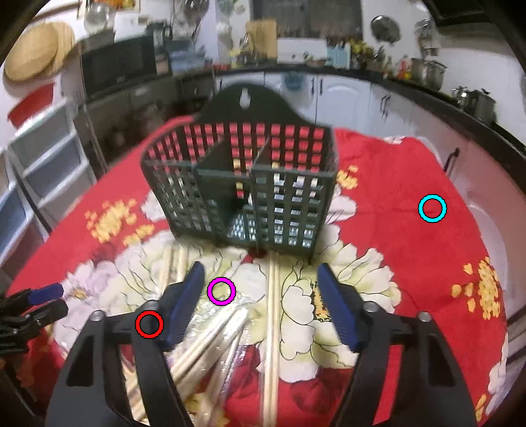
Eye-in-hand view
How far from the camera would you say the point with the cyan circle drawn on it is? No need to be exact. 23 centimeters
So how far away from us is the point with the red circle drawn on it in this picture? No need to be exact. 6 centimeters
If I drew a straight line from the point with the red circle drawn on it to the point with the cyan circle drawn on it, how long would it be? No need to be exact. 36 centimeters
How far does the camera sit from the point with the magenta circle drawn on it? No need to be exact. 18 centimeters
